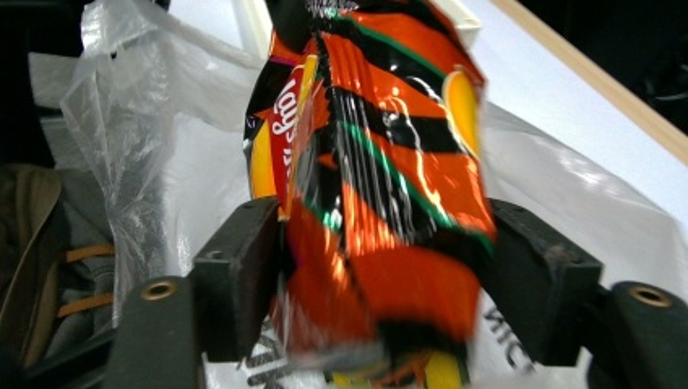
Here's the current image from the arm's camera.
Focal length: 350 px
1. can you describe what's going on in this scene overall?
a shiny orange and black package with green stripes and some red and yellow is between two black gripper fingers. there's crinkly translucent plastic with some dark lettering beneath it, on a pale surface with a wood-coloured edge. some brown and grey fabric-like stuff sits off to the left.
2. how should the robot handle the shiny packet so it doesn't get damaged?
squeeze it gently and move it slowly, so the wrapper doesn't burst and whatever's inside doesn't get crushed.
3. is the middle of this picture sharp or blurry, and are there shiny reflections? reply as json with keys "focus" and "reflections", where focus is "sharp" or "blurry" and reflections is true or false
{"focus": "blurry", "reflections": true}
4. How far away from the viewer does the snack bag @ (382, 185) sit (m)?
Approximately 0.075 meters
